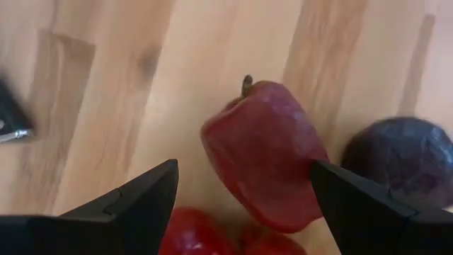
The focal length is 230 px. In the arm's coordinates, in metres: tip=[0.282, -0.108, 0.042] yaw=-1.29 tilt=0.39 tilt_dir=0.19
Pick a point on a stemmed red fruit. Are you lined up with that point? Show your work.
Stemmed red fruit: pixel (263, 166)
Spot straight below the gripper: (248, 169)
Offset right in the picture ≈ 0.008 m
Offset up in the picture ≈ 0.002 m
Picture right, in the arm's axes = (cos(yaw), sin(yaw)) = (cos(-1.29), sin(-1.29)) = (0.277, -0.961)
Picture up, in the arm's axes = (-sin(yaw), cos(yaw)) = (0.961, 0.277)
Move = offset right × picture right + offset up × picture up = 0.008 × (0.277, -0.961) + 0.002 × (0.961, 0.277) = (0.004, -0.007) m
Target = tip + move = (0.282, -0.108) + (0.004, -0.007) = (0.286, -0.115) m
Length of the move = √(0.004² + (-0.007)²) = 0.008 m
Lined up (within 0.02 m)? 0.008 < 0.02, so yes
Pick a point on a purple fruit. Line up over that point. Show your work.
Purple fruit: pixel (403, 159)
Spot straight below the gripper: (248, 169)
Offset right in the picture ≈ 0.084 m
Offset up in the picture ≈ 0.004 m
Picture right, in the arm's axes = (cos(yaw), sin(yaw)) = (cos(-1.29), sin(-1.29)) = (0.277, -0.961)
Picture up, in the arm's axes = (-sin(yaw), cos(yaw)) = (0.961, 0.277)
Move = offset right × picture right + offset up × picture up = 0.084 × (0.277, -0.961) + 0.004 × (0.961, 0.277) = (0.027, -0.080) m
Target = tip + move = (0.282, -0.108) + (0.027, -0.080) = (0.309, -0.188) m
Length of the move = √(0.027² + (-0.080)²) = 0.084 m
Lined up already (within 0.02 m)? 0.084 ≥ 0.02, so no
